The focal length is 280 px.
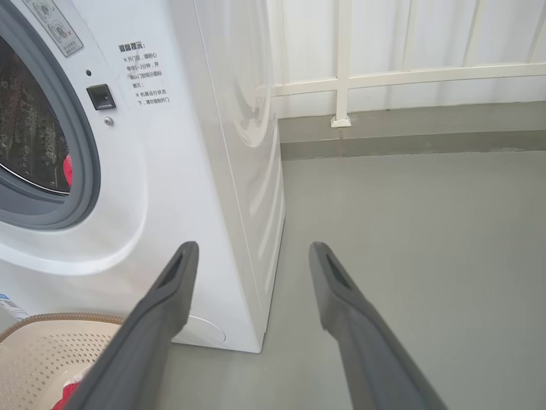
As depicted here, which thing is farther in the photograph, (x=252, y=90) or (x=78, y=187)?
(x=252, y=90)

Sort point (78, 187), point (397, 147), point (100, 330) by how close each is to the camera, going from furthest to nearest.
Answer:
point (397, 147)
point (100, 330)
point (78, 187)

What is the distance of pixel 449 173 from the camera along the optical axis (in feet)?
2.779

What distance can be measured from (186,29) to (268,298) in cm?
44.7

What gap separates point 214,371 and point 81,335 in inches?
9.44

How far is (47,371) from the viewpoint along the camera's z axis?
458 mm

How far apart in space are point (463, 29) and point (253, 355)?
104.3cm

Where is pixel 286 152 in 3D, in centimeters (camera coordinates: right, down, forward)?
(4.5, -18.2, 97.8)

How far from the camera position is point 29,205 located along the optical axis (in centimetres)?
36.7

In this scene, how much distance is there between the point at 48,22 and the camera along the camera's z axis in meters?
0.201

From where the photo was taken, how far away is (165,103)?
0.215 m

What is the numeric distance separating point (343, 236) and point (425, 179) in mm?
338

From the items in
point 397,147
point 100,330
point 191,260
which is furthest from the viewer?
point 397,147

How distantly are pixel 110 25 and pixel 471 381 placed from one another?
0.612m

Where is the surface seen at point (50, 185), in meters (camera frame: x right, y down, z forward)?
(-0.366, -0.032, 0.417)

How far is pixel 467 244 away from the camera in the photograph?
0.636m

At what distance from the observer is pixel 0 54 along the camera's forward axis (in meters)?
0.424

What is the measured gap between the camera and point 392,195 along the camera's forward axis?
2.611ft

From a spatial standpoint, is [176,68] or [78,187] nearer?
[176,68]

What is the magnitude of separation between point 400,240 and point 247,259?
43.7 cm

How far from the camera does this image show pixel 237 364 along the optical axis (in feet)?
1.547

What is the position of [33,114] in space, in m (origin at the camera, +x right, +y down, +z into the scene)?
(-0.469, -0.179, 0.489)

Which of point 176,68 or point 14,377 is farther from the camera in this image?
point 14,377
